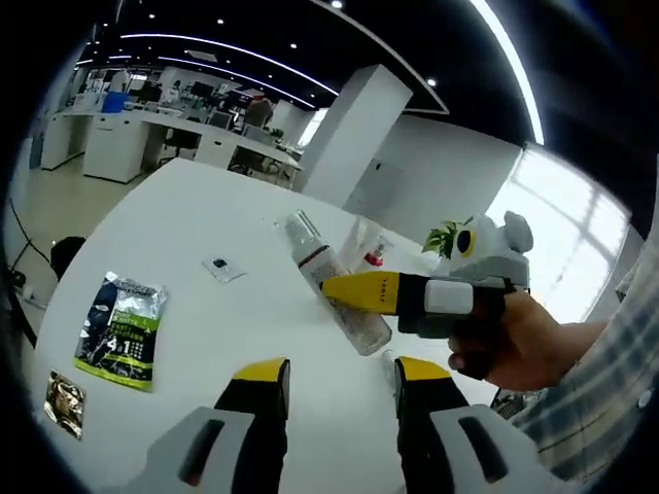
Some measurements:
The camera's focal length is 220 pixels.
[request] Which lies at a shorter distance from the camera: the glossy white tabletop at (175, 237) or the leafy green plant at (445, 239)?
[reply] glossy white tabletop
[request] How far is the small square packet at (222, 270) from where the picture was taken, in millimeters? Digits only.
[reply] 350
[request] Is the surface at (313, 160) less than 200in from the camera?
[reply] yep
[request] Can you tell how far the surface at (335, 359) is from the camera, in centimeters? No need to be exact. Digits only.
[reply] 32
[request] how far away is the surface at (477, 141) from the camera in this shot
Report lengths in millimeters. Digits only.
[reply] 2180
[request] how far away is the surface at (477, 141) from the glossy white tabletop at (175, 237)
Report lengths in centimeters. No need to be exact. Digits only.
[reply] 326
